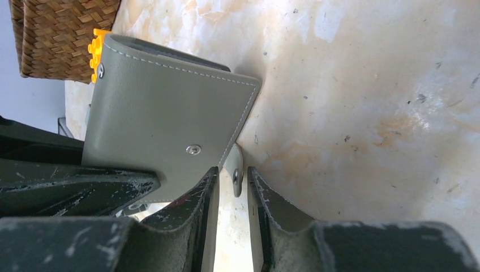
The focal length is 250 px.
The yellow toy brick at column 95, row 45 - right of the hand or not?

No.

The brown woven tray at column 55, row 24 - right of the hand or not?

No.

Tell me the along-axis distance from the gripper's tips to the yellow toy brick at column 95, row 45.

15.1 cm.

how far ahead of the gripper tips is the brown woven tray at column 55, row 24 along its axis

18.0 cm.

